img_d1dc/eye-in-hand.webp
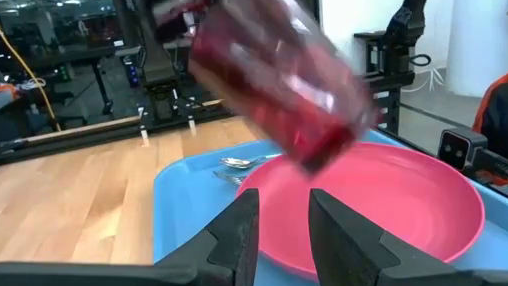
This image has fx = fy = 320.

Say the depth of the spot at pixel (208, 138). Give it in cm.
68.4
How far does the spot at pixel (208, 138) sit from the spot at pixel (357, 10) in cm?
322.3
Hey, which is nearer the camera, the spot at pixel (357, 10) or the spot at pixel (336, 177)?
spot at pixel (336, 177)
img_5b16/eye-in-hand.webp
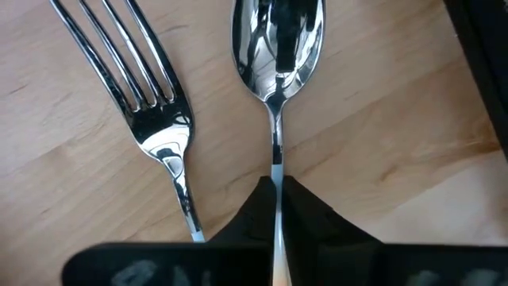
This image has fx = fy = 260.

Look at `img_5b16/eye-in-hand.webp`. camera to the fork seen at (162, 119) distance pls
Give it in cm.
9.9
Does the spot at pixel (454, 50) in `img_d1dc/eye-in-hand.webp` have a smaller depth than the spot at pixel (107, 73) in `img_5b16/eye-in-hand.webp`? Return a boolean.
false
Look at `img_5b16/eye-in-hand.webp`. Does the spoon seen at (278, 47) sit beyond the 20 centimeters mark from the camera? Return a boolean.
false
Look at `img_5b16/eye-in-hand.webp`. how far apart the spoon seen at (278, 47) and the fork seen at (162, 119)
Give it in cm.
5.1
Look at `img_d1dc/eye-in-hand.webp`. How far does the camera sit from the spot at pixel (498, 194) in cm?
35.7
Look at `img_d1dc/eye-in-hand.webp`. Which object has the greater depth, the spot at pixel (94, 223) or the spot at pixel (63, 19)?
spot at pixel (63, 19)
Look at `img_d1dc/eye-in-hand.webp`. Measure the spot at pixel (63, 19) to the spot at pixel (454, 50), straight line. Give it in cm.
415.7
